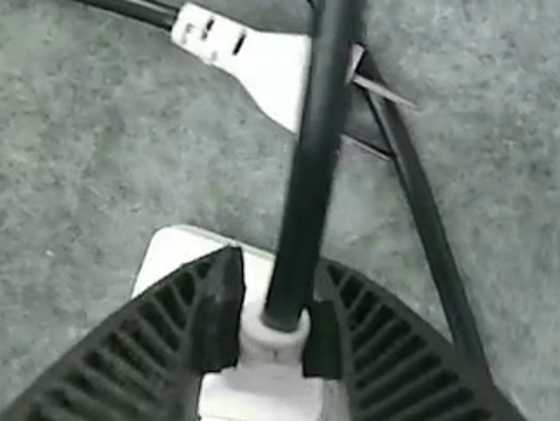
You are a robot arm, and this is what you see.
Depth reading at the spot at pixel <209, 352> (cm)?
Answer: 11.6 centimetres
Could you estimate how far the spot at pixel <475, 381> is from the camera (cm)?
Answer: 9.9 centimetres
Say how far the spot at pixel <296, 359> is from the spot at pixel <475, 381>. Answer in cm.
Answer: 3.6 centimetres
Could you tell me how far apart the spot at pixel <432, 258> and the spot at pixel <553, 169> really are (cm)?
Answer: 3.4 centimetres
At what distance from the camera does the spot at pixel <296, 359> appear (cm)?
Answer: 12.7 centimetres
